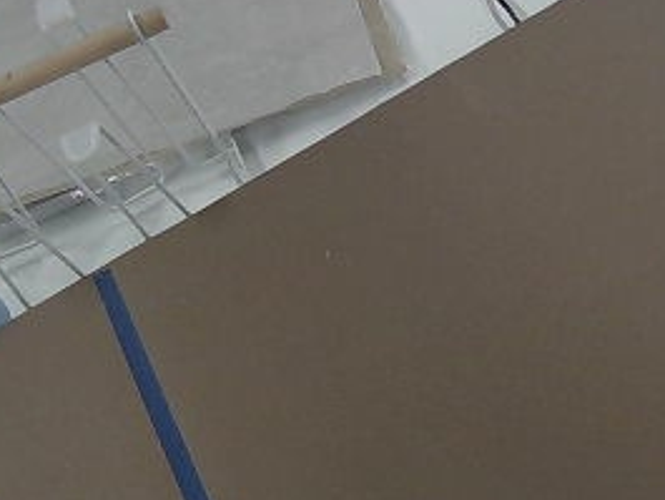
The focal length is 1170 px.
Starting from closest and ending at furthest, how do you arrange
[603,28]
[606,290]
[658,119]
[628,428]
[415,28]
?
[628,428], [606,290], [658,119], [603,28], [415,28]

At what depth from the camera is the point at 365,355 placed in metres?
0.550

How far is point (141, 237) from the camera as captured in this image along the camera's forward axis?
738 mm

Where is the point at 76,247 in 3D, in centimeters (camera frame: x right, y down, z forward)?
(-16.0, -0.2, 75.3)

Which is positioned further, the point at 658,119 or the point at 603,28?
the point at 603,28

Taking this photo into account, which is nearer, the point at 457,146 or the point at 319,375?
the point at 319,375

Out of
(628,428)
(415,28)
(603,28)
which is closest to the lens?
(628,428)

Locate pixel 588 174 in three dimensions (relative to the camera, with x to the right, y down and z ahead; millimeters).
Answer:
(125, -37, 561)

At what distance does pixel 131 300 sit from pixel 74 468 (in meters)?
0.089

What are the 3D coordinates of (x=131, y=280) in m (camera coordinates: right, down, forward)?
(-0.102, 0.015, 0.614)

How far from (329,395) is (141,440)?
93 mm

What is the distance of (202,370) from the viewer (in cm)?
57.3

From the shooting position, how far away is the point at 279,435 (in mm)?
543

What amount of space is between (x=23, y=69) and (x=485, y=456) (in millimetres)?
315

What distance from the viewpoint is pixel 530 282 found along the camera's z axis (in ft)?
1.777

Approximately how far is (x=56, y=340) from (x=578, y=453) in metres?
0.272

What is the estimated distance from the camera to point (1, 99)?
2.069ft

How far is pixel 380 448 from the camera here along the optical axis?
0.524 m

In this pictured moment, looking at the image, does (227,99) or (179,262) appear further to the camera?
(227,99)

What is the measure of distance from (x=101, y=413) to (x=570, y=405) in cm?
22.7

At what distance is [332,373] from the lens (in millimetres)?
551

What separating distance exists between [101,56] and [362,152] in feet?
0.468

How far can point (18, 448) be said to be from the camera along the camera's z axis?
58.3 centimetres
